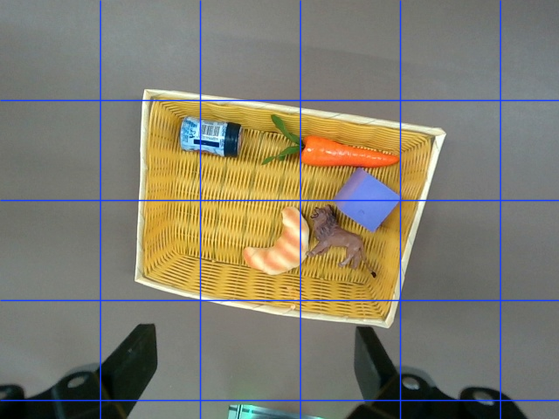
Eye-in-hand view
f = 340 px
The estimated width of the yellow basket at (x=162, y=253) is 38.1 cm.
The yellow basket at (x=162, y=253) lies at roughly 53.1 cm from the camera.
